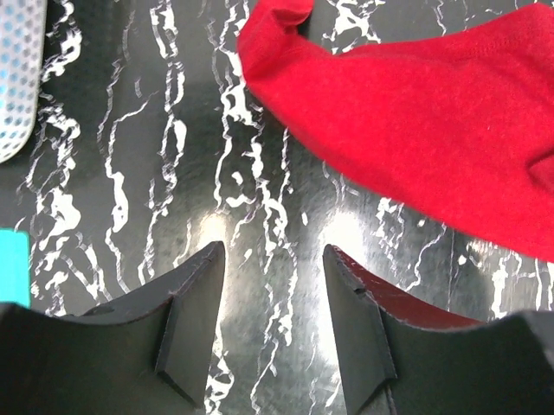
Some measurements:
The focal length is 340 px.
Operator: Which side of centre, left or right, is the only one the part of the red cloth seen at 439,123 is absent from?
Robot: left
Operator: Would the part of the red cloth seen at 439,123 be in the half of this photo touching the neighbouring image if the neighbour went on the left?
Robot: no
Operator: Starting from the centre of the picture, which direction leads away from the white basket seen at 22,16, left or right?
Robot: right
